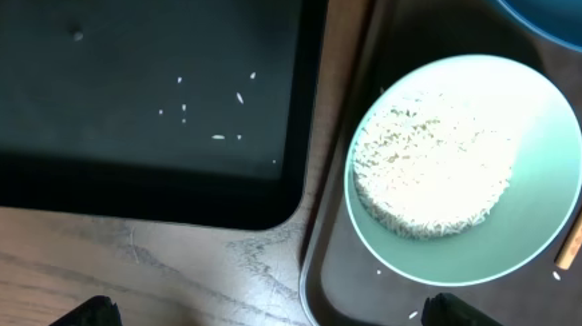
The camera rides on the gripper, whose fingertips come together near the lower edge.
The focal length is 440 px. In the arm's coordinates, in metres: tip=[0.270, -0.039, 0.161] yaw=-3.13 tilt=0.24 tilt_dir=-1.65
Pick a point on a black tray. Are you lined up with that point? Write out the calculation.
Black tray: pixel (28, 30)
Spot straight below the gripper: (260, 161)
Gap right in the picture ~ -0.130 m
Gap up in the picture ~ 0.076 m
Picture right, in the arm's axes = (cos(yaw), sin(yaw)) = (cos(-3.13), sin(-3.13)) = (-1.000, -0.012)
Picture up, in the arm's axes = (-sin(yaw), cos(yaw)) = (0.012, -1.000)
Move = gap right * picture right + gap up * picture up = -0.130 * (-1.000, -0.012) + 0.076 * (0.012, -1.000) = (0.131, -0.074) m
Target = tip + move = (0.270, -0.039) + (0.131, -0.074) = (0.401, -0.113) m
Length of the move = sqrt(0.131**2 + (-0.074)**2) = 0.150 m
Lined up (within 0.02 m)? 0.150 >= 0.02, so no
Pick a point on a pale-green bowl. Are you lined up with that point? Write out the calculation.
Pale-green bowl: pixel (459, 259)
Spot straight below the gripper: (260, 161)
Gap right in the picture ~ 0.112 m
Gap up in the picture ~ -0.050 m
Picture right, in the arm's axes = (cos(yaw), sin(yaw)) = (cos(-3.13), sin(-3.13)) = (-1.000, -0.012)
Picture up, in the arm's axes = (-sin(yaw), cos(yaw)) = (0.012, -1.000)
Move = gap right * picture right + gap up * picture up = 0.112 * (-1.000, -0.012) + (-0.050) * (0.012, -1.000) = (-0.113, 0.049) m
Target = tip + move = (0.270, -0.039) + (-0.113, 0.049) = (0.157, 0.010) m
Length of the move = sqrt((-0.113)**2 + 0.049**2) = 0.123 m
Lined up (within 0.02 m)? 0.123 >= 0.02, so no
